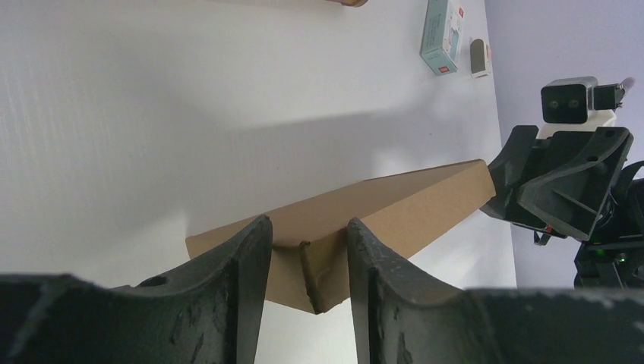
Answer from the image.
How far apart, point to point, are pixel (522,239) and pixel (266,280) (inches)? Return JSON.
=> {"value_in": 29.0}
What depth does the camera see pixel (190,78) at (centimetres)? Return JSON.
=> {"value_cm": 23.5}
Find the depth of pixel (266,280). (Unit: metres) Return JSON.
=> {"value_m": 0.141}
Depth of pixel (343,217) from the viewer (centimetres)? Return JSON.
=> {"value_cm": 17.1}
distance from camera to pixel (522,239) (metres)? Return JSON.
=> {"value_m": 0.709}
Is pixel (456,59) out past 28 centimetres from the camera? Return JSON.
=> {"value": true}
